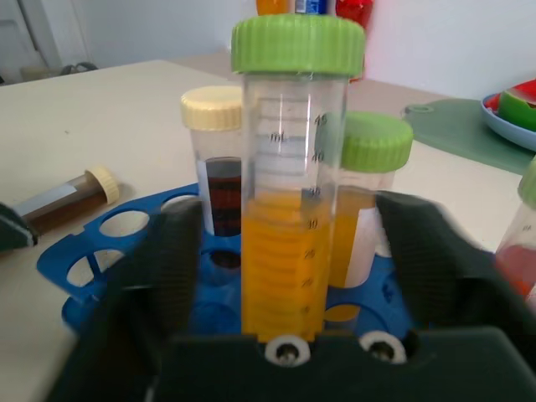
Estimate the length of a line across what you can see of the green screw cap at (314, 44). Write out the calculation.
Physical span ≈ 3.2 cm
Edges: (232, 42), (363, 46)
Apparent span = √((363 - 232)² + (46 - 42)²) = 131 px
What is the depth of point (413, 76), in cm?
55.4
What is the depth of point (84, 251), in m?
0.161
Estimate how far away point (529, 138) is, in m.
0.333
